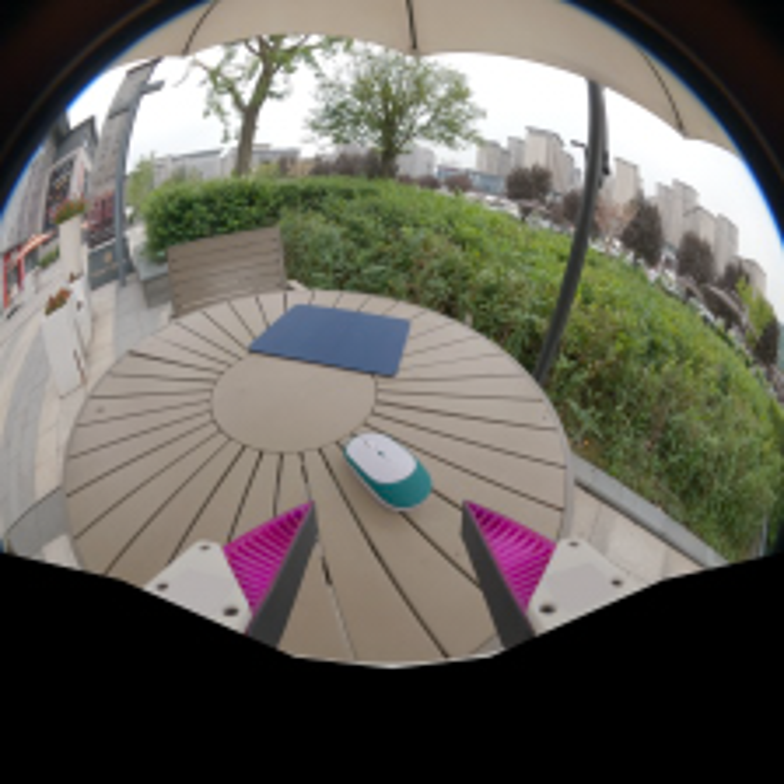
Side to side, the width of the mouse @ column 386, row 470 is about 5.0 cm.
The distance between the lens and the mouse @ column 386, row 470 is 29.0 cm.
